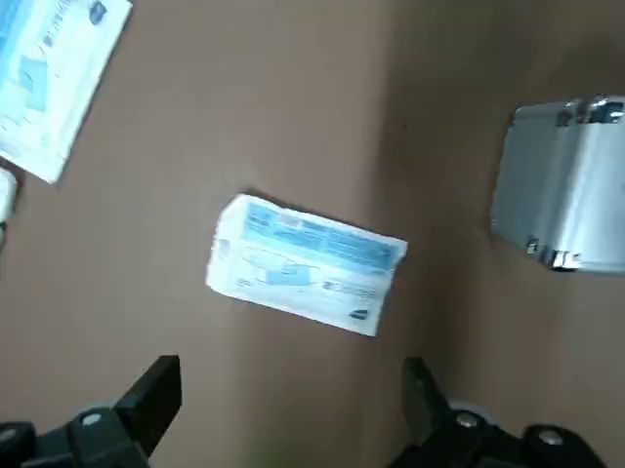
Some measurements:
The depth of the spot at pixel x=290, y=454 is 604 millimetres.
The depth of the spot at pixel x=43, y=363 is 568 millimetres.
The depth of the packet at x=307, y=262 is 500 millimetres.
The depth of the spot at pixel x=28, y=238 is 515 millimetres.
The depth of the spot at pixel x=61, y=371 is 571 millimetres.
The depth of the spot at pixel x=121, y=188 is 494 millimetres.
